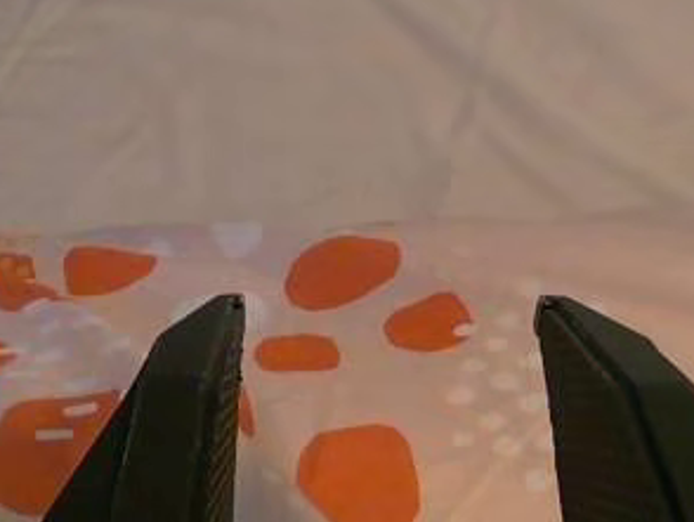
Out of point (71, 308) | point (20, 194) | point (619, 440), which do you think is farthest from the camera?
point (20, 194)

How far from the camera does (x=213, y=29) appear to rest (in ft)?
1.79

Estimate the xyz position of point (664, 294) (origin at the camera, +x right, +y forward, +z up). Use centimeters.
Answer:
(9.2, 28.6, -0.9)

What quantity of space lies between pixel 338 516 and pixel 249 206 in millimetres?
277

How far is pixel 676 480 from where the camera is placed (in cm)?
8.2

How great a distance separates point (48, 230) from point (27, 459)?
0.26m

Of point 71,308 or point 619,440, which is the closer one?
point 619,440

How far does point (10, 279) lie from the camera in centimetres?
23.7

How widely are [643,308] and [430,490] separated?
0.338ft

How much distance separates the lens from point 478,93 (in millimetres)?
538

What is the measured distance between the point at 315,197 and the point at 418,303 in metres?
0.23

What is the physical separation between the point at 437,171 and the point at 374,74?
0.08m

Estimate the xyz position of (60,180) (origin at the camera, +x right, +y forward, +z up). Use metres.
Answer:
(-0.139, 0.455, 0.039)

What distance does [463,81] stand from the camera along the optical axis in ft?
1.78

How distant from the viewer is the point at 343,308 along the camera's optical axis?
247 mm

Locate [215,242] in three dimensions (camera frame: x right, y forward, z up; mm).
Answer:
(-37, 269, 6)

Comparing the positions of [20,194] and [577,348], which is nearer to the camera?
[577,348]

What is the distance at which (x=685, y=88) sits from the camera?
562 mm

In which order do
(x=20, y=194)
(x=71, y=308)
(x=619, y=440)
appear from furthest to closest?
1. (x=20, y=194)
2. (x=71, y=308)
3. (x=619, y=440)

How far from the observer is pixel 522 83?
0.55 m

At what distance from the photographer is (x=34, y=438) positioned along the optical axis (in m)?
0.20
